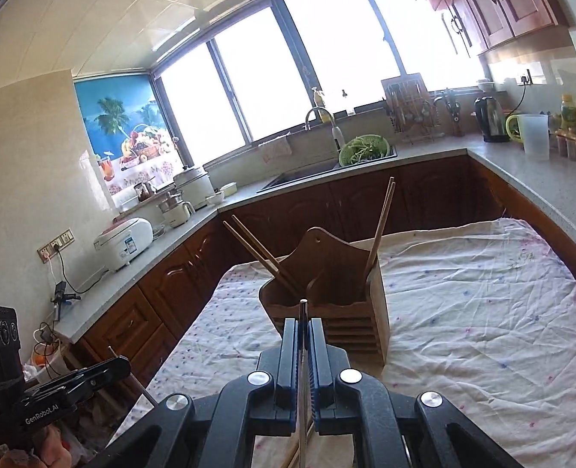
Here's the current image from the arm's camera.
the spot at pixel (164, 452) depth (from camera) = 0.04 m
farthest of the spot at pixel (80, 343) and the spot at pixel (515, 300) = the spot at pixel (80, 343)
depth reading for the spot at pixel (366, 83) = 1.59 m
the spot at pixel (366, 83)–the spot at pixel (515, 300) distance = 1.77 m
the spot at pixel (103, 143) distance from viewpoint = 1.54 m
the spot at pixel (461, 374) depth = 0.24 m
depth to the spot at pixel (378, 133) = 1.56 m
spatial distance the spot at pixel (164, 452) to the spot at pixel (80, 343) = 1.06 m
